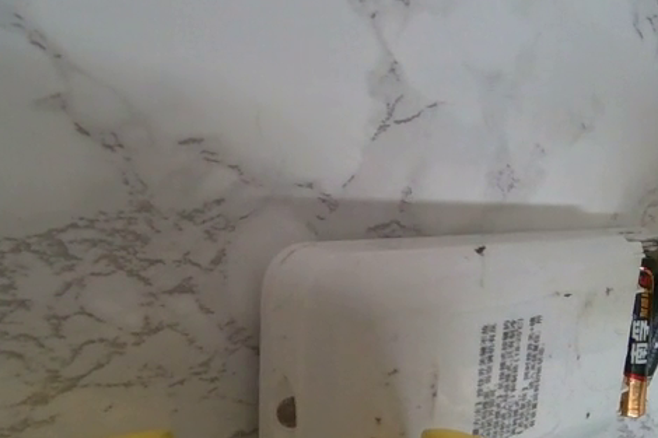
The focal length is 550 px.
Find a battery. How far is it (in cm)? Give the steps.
Pixel: (634, 388)
Edges: (631, 416), (650, 270)
Size in pixels = √((650 − 631)² + (416 − 270)²) = 147 px
Actual size ≈ 4.0 cm
Distance from the camera = focal length × actual size ÷ size in pixels = 550 × 4.0 ÷ 147 = 15.0 cm
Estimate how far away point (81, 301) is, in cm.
7.9
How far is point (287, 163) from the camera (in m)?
0.094
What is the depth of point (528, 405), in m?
0.112
